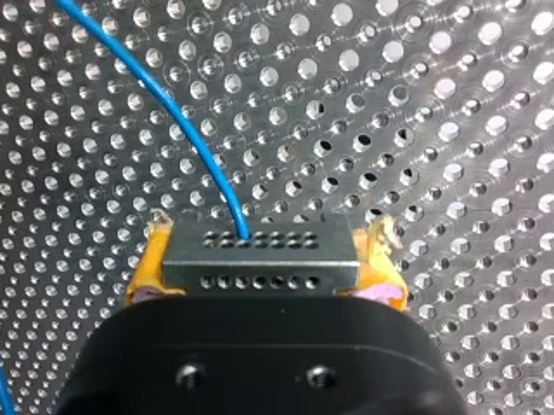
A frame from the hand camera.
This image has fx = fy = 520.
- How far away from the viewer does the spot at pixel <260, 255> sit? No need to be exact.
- Approx. 116 millimeters.
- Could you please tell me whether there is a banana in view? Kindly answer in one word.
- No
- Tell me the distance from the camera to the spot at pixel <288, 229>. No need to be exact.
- Approx. 125 millimeters.
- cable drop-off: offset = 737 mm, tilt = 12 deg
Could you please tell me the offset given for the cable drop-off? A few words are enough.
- 737 mm
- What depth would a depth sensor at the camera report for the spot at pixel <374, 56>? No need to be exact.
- Approx. 237 millimeters.
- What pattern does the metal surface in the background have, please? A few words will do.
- Rows of round holes
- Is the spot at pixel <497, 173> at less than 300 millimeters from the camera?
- Yes.
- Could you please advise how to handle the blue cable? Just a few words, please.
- Gently, without kinking or yanking it
